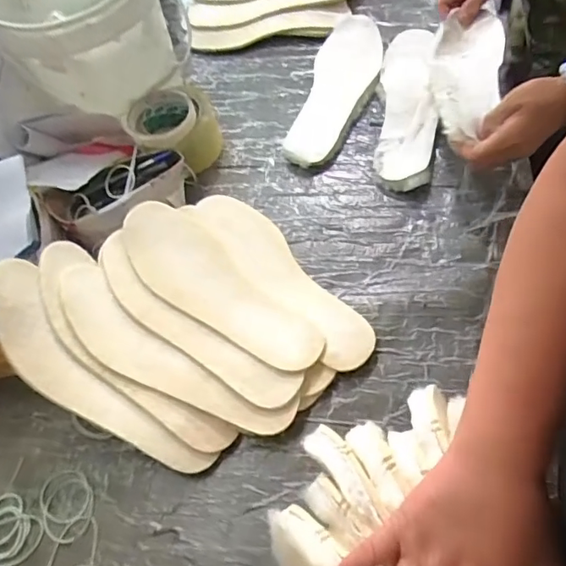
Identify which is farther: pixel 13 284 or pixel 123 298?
pixel 123 298

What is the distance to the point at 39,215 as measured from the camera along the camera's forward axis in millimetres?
593

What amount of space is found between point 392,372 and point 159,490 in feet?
0.81

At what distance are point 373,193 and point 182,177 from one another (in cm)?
23.3

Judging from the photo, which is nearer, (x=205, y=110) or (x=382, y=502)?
(x=382, y=502)

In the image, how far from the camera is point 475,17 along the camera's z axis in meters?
0.71

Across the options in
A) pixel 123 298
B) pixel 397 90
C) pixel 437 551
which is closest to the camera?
pixel 437 551

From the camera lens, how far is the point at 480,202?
0.60 metres

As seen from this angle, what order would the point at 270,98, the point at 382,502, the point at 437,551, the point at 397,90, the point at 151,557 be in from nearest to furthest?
the point at 437,551 < the point at 382,502 < the point at 151,557 < the point at 397,90 < the point at 270,98

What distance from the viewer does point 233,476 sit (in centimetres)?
50.8

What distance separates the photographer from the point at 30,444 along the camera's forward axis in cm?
54.7

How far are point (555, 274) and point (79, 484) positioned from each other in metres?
0.46

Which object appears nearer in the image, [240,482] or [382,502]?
[382,502]

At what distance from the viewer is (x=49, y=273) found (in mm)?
537

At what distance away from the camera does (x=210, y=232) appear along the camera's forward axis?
60.8 centimetres

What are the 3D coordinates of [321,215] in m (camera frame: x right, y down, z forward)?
(0.046, -0.081, 0.633)

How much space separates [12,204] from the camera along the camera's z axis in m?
0.57

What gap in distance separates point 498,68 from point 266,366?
0.46m

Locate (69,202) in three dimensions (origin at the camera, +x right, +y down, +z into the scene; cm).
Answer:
(-25.4, -9.7, 64.1)

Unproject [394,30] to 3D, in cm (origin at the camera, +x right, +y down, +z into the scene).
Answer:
(16.6, -37.5, 77.5)

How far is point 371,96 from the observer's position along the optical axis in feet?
2.33

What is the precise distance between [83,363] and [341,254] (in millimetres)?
291

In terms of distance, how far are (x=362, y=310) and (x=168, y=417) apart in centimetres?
22.0
